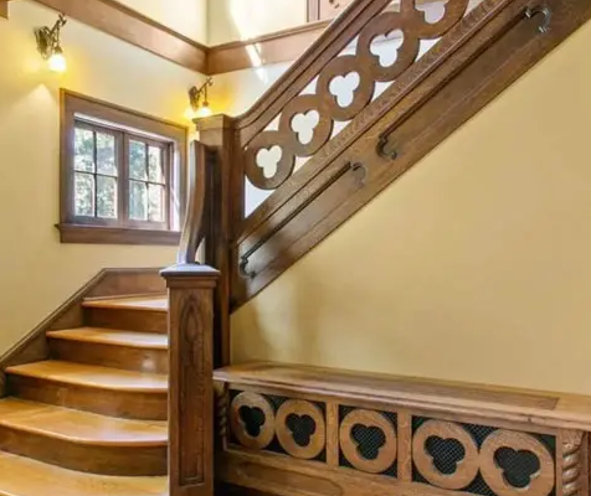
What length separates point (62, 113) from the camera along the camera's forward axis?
3.65 metres

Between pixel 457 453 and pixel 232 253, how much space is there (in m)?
1.38

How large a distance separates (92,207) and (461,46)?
2709mm

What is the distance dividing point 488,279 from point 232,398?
4.11ft

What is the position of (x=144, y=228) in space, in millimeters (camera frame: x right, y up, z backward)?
(-1198, 151, -4412)

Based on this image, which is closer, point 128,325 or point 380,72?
point 380,72

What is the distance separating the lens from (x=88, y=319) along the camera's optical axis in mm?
3775

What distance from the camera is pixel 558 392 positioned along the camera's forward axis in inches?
89.2

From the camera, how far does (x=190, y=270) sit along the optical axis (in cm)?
221

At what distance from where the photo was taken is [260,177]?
2.79m

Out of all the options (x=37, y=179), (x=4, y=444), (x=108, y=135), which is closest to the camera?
(x=4, y=444)

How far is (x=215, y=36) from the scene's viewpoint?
5.10 metres

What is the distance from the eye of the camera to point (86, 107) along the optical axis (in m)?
3.83

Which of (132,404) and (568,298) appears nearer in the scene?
(568,298)

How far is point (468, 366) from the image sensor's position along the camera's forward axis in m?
2.41

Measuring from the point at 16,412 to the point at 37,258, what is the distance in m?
1.00

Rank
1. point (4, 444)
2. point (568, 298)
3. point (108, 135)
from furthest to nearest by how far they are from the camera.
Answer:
point (108, 135) > point (4, 444) > point (568, 298)

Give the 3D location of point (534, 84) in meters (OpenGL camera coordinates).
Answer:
(0.94, 0.64, -2.34)

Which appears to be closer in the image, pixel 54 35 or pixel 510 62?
pixel 510 62

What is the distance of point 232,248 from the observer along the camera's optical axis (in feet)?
9.35

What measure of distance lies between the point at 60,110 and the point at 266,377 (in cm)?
234

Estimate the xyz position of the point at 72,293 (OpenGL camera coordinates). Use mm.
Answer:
(-1503, -306, -3701)

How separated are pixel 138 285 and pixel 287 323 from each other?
1913 mm
